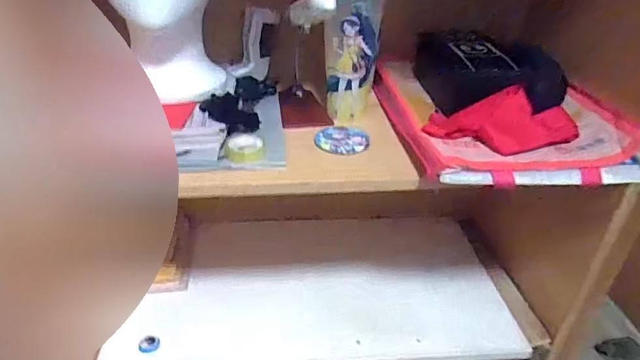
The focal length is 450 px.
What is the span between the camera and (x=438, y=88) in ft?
2.25

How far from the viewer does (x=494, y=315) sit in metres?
0.72

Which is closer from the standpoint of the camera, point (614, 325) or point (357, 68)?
point (357, 68)

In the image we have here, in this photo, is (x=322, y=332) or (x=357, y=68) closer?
(x=357, y=68)

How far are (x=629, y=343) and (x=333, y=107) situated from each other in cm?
62.9

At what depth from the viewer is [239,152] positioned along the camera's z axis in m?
0.52

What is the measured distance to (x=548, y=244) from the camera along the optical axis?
685 millimetres

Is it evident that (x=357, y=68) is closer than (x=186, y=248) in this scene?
Yes

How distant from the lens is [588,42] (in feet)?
1.92

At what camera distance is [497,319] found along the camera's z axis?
2.334 ft

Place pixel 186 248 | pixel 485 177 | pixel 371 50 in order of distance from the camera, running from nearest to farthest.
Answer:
pixel 485 177, pixel 371 50, pixel 186 248

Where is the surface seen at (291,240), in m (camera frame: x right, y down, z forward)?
(-0.058, 0.123, 0.912)

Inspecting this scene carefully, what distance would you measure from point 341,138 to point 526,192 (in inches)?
13.19

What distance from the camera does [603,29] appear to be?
56.4cm

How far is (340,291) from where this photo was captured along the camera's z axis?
2.425 ft

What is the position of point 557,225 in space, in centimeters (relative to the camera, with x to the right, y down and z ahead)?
(35.1, 6.8, 66.0)

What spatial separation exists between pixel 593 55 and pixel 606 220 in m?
0.21

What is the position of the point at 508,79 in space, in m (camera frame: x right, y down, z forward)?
(0.243, -0.129, 0.575)

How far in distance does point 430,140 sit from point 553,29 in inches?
10.87

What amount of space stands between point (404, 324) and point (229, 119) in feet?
1.34

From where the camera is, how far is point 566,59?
2.041ft

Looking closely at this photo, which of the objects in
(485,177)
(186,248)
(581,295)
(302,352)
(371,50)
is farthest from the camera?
(186,248)

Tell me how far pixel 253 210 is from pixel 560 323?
1.853 feet
